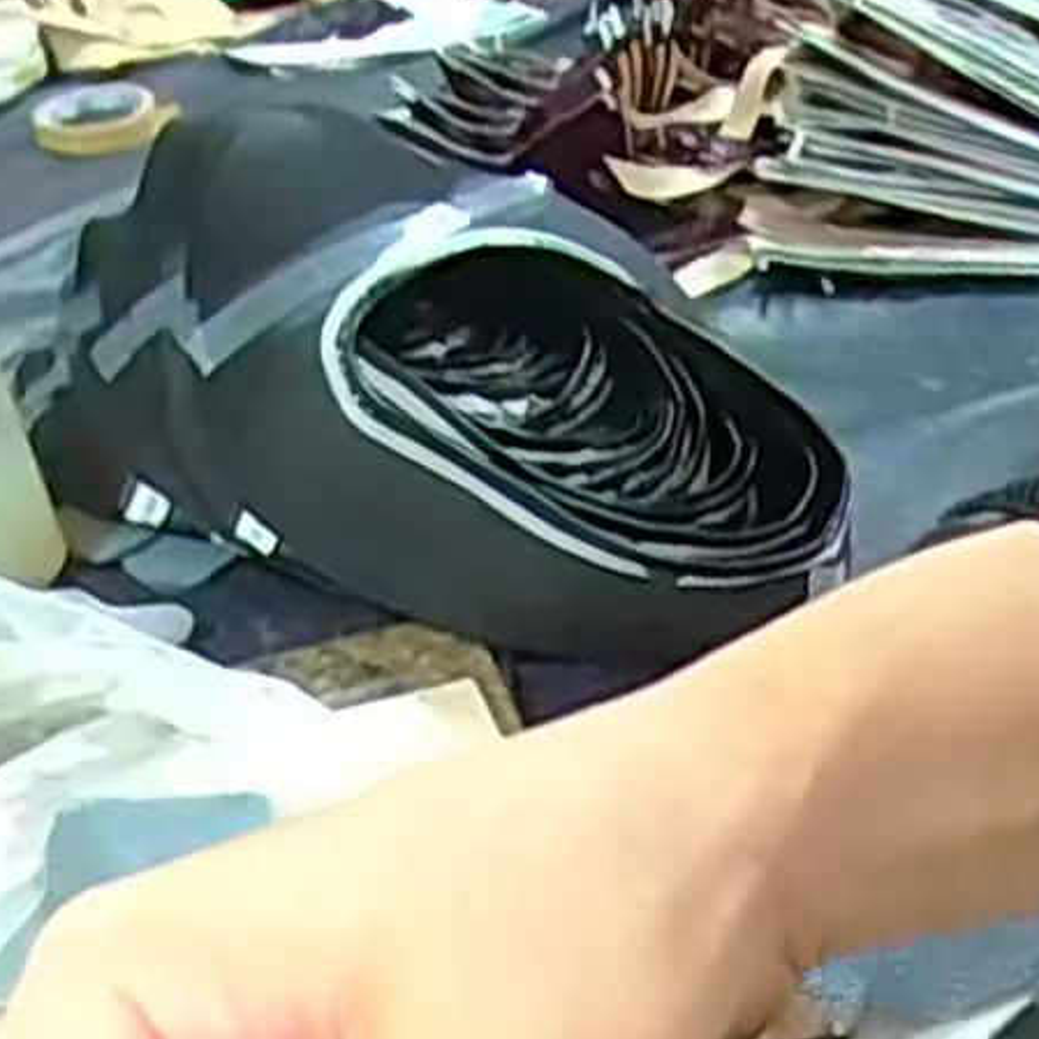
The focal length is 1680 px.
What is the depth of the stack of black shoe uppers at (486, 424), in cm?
56.9
